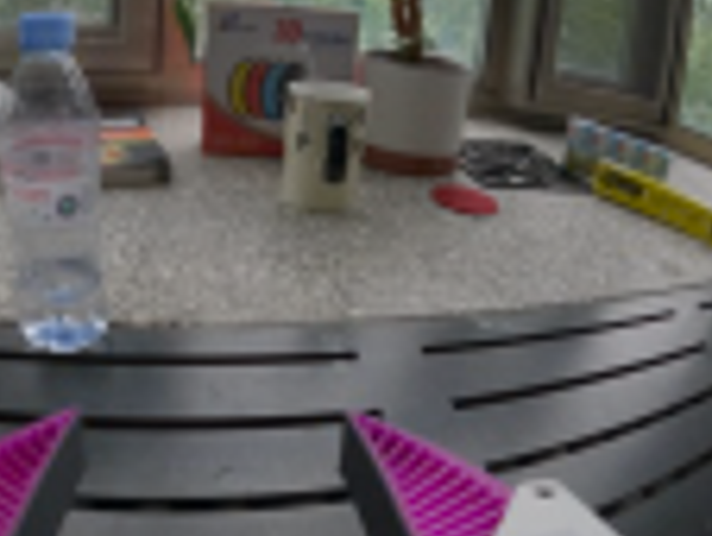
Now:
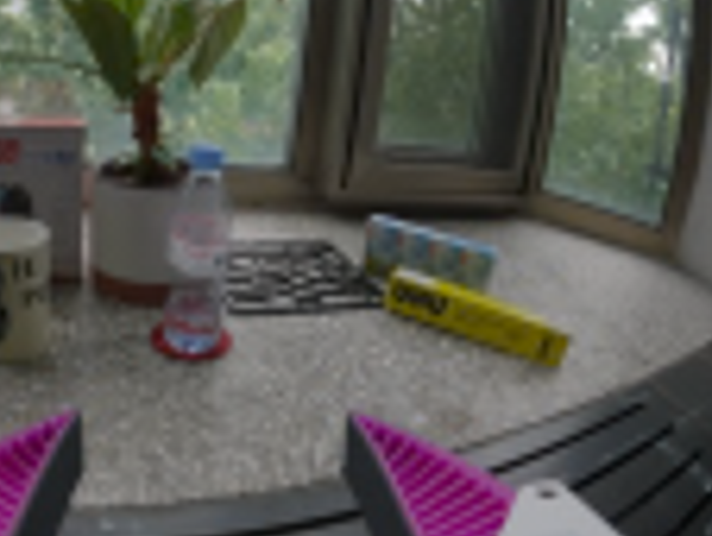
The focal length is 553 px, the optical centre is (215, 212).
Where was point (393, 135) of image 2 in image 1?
[562, 60]
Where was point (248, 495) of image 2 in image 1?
[569, 303]
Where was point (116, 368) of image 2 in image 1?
[420, 218]
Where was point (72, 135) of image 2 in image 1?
[348, 21]
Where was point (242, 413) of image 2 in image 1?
[534, 251]
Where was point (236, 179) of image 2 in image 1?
hidden
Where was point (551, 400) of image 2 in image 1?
out of view
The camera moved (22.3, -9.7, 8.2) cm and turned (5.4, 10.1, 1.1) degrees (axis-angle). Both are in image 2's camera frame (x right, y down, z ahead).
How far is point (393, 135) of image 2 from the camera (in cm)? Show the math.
Same point in image 1: (562, 60)
Lens distortion: too large to triangulate
Estimated depth ≈ 114.7 cm
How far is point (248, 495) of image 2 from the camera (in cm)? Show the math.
Same point in image 1: (569, 303)
Lens distortion: too large to triangulate
Estimated depth ≈ 38.4 cm
